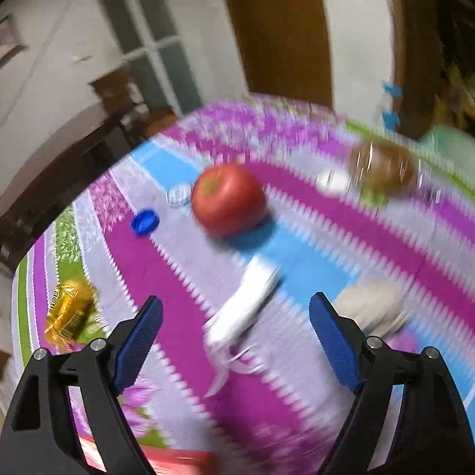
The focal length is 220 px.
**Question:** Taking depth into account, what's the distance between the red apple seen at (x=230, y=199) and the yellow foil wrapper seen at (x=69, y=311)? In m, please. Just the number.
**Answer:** 0.230

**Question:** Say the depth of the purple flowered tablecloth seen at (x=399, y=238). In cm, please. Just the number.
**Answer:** 19.6

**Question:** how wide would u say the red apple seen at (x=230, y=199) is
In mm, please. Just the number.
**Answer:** 76

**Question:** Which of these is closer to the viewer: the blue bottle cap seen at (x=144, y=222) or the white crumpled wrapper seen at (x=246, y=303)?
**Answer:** white crumpled wrapper

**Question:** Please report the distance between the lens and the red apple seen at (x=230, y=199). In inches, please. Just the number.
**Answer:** 8.0

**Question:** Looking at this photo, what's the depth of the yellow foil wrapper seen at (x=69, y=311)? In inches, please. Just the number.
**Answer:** 8.0

